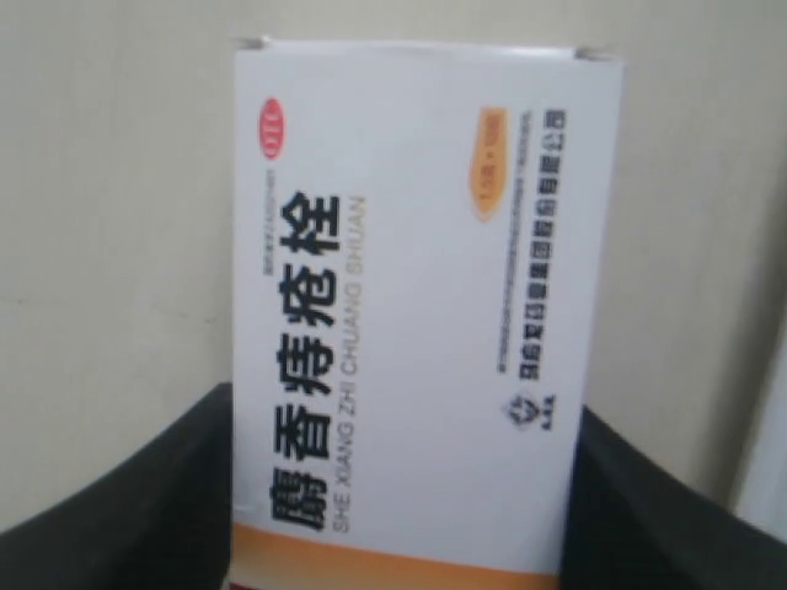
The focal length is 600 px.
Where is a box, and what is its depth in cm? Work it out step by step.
Position in the image: (422, 183)
Opposite edges: (235, 315), (592, 319)
Span in pixels = sqrt((592 - 235)**2 + (319 - 315)**2) = 357 px
Real span ~ 5.6 cm
Distance = focal length * real span / span in pixels = 600 * 5.6 / 357 = 9.4 cm
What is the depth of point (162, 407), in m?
0.149
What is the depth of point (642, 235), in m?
0.124
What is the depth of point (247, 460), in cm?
10.2
